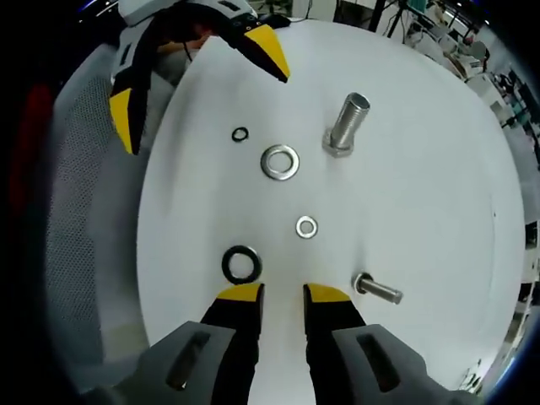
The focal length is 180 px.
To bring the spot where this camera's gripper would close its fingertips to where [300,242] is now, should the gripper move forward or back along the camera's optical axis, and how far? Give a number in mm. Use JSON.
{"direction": "forward", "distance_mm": 24}

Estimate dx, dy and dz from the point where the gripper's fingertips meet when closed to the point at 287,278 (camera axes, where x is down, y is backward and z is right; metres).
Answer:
(-0.001, -0.018, 0.005)

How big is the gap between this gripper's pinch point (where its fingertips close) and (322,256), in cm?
4.6

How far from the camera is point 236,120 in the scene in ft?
0.578

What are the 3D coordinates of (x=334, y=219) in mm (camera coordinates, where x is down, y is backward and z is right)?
(12, -152, 51)

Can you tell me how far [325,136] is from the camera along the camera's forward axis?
6.51 inches

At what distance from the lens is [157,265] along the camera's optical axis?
14.8 centimetres

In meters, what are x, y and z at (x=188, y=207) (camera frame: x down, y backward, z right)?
(0.000, -0.159, -0.084)

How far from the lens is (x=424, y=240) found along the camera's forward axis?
0.144m

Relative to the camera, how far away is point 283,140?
169 mm

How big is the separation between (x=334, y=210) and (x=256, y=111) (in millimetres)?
133

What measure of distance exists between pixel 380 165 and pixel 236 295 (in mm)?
175

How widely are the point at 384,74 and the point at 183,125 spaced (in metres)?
0.314

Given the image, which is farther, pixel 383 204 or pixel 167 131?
pixel 167 131

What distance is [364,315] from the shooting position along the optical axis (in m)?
0.133

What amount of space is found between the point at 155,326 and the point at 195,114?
25.5 centimetres

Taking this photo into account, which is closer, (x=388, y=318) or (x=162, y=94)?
(x=388, y=318)

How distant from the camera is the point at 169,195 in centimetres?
16.2

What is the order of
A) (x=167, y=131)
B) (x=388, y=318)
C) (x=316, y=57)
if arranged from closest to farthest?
1. (x=388, y=318)
2. (x=167, y=131)
3. (x=316, y=57)

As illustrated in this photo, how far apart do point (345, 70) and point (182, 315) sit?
0.371 metres

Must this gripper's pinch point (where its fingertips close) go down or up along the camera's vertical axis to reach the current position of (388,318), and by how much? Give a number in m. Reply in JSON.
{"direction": "down", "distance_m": 0.053}

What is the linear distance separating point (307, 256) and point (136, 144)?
0.524 ft

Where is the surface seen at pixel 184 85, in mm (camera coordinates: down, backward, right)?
(-182, -198, -138)

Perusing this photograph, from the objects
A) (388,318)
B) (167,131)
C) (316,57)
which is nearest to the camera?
(388,318)

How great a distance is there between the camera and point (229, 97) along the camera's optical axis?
185 millimetres

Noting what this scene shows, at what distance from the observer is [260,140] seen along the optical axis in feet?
0.556

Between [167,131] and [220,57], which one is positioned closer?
[167,131]
